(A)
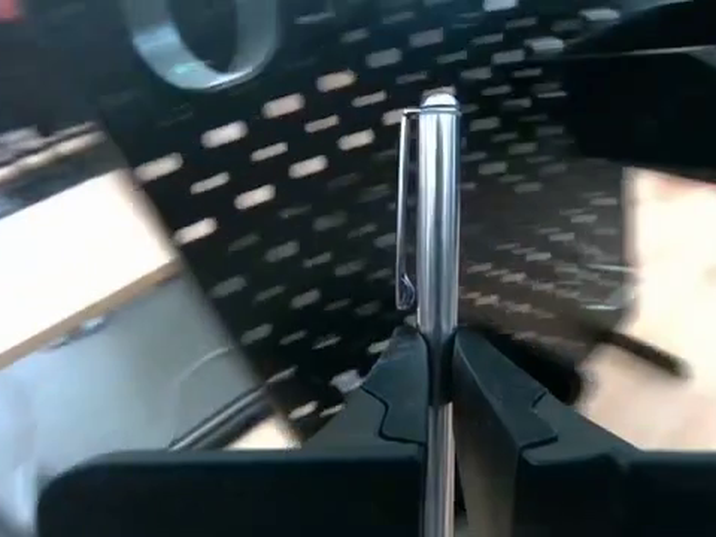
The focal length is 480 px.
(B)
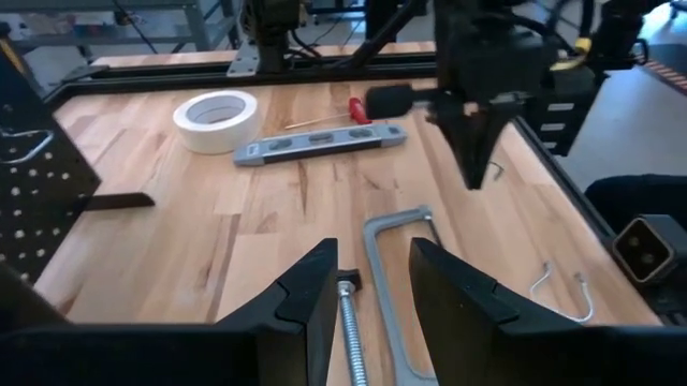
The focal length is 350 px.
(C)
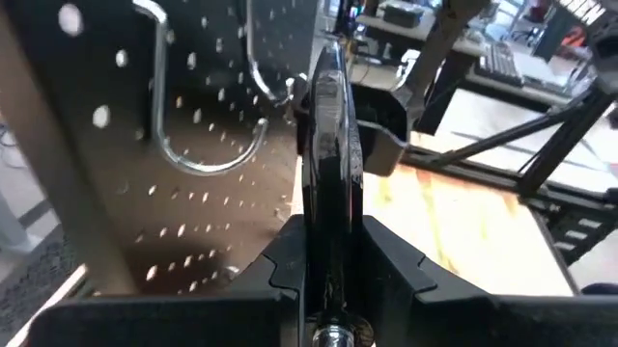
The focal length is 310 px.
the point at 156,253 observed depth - 0.147 m
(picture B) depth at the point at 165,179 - 0.429 m
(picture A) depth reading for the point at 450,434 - 0.095 m
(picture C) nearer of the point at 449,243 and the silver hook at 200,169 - The silver hook at 200,169
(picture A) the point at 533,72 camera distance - 0.255 m
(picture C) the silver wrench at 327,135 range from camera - 0.082 m
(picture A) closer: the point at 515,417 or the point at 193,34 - The point at 515,417
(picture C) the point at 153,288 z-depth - 0.150 m
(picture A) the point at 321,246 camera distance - 0.209 m
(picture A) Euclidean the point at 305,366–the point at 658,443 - 0.291 m
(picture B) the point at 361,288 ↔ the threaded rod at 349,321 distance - 0.041 m
